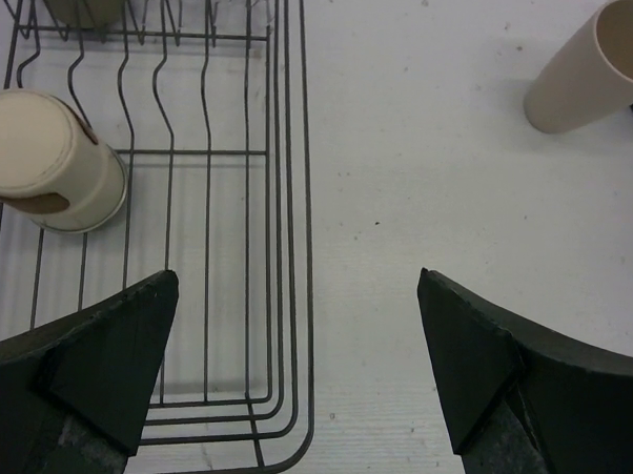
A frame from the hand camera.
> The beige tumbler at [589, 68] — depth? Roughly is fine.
306 millimeters
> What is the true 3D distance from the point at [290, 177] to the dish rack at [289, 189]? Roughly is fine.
11 millimeters
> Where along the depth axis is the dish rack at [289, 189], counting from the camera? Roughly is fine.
349 millimeters
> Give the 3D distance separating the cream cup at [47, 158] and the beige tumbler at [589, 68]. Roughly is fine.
375 millimeters
